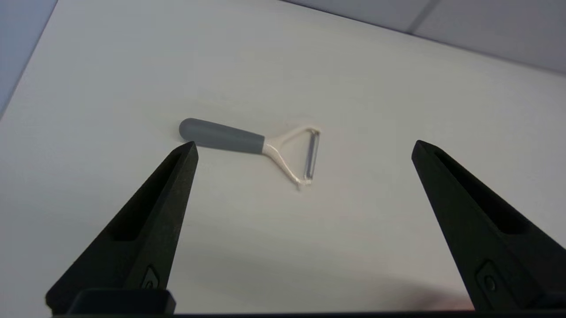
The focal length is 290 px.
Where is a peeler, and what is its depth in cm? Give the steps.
Pixel: (217, 136)
Edge pixels: (183, 138), (316, 157)
Apparent size = √((316 - 183)² + (157 - 138)²) = 134 px
Physical size ≈ 13.8 cm
Distance from the camera = focal length × physical size / apparent size = 290 × 13.8 / 134 = 29.9 cm
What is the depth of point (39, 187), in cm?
27.6
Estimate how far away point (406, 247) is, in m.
0.299
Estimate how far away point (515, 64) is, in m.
0.366
